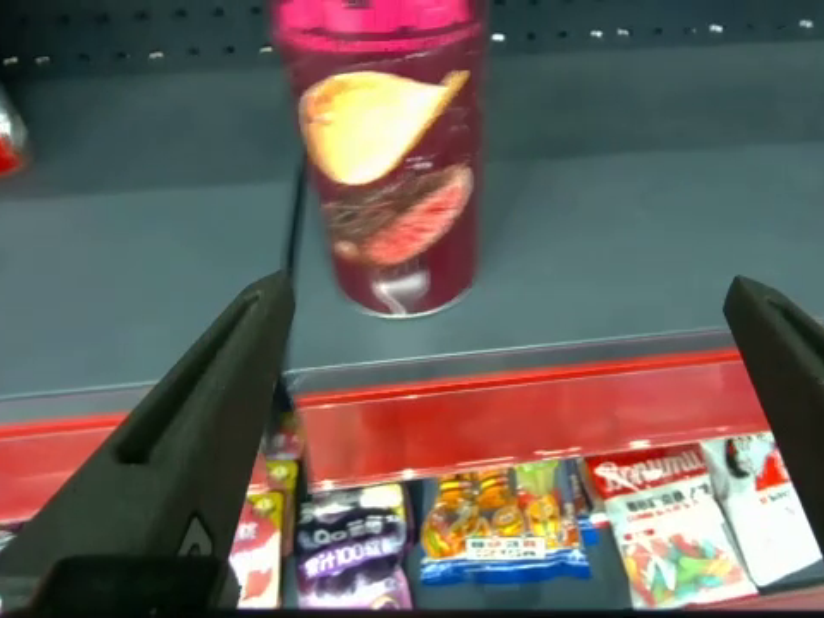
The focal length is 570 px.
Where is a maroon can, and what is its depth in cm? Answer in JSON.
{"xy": [381, 54], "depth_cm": 16.0}
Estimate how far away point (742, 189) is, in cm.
30.4
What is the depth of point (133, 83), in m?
0.382
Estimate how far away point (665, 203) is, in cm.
29.4
